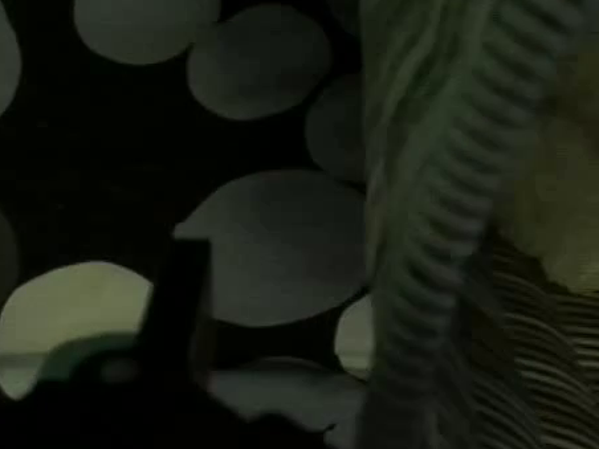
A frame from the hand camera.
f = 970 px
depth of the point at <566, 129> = 28.5 cm
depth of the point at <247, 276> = 42.8 cm
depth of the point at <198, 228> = 41.9 cm
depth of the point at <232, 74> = 39.3 cm
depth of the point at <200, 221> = 41.8 cm
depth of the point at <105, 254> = 42.4 cm
